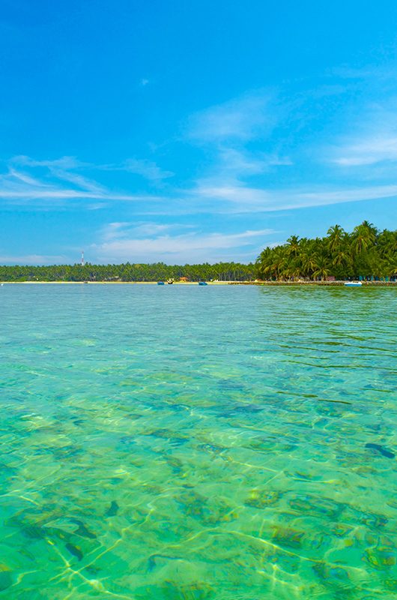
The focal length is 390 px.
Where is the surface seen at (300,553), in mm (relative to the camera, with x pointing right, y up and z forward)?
(1060, -2621, 4094)

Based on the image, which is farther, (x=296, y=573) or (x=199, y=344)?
(x=199, y=344)

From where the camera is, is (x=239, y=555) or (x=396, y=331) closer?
(x=239, y=555)

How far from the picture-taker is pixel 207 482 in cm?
554

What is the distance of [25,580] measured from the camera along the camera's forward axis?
3770 millimetres

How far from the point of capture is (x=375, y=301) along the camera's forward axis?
49.8 meters

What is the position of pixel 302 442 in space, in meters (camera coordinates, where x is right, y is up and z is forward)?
(1.81, -2.48, 6.89)

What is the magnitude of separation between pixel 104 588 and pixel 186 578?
0.76 meters

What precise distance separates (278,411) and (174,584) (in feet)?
17.1

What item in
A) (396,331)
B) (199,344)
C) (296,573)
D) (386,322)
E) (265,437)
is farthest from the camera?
(386,322)

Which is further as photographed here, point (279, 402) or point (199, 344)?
point (199, 344)

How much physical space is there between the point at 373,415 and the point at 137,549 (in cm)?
586

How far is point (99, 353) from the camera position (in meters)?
15.6

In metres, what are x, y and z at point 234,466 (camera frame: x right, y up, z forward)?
(0.54, -2.54, 6.05)

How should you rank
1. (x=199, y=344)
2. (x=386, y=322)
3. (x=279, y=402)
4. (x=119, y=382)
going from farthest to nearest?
(x=386, y=322), (x=199, y=344), (x=119, y=382), (x=279, y=402)

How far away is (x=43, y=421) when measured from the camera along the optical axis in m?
7.98

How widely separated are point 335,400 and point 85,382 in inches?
262

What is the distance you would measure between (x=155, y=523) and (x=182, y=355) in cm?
1048

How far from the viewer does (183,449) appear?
261 inches

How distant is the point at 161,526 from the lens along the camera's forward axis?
4.58 m

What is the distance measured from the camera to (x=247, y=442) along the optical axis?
22.6ft

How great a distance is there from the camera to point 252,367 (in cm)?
1280

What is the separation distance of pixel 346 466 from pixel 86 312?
115 feet
